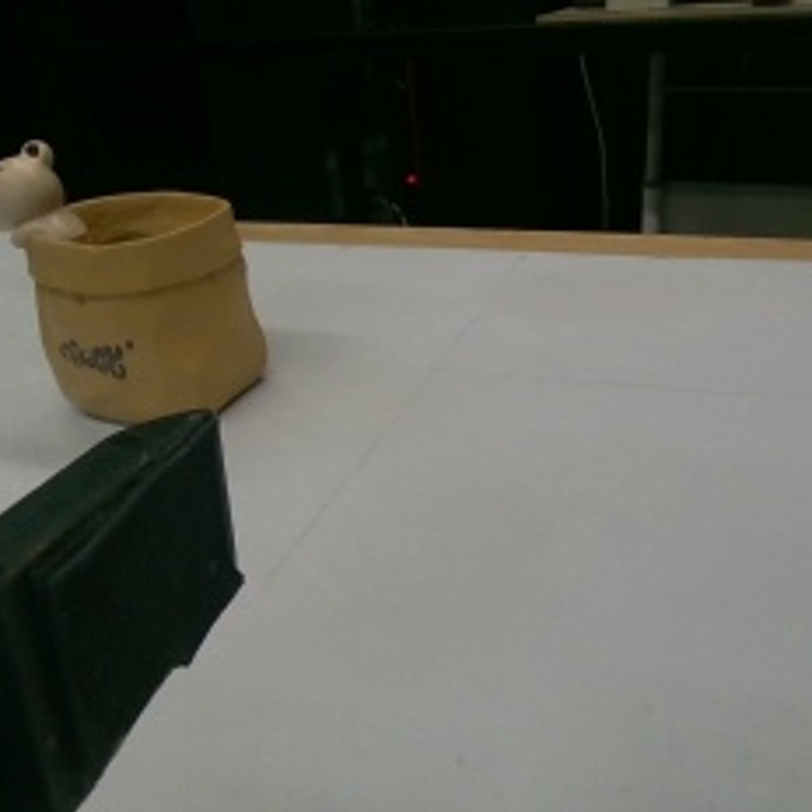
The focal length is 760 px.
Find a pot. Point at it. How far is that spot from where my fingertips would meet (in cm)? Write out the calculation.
Where the fingertips would meet: pixel (579, 463), depth ≈ 11.2 cm
Pot: pixel (145, 306), depth ≈ 27.5 cm
Ahead = object depth − fingertip depth = 27.5 − 11.2 = 16.3 cm
Right of the fingertips ≈ -14.5 cm
Down from the fingertips ≈ -4.8 cm
Straight-line distance = √(ahead² + right² + down²) = √(16.3² + (-14.5)² + (-4.8)²) = 22.3 cm
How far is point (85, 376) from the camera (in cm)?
29.4
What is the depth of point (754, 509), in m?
0.241
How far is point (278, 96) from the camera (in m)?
1.504
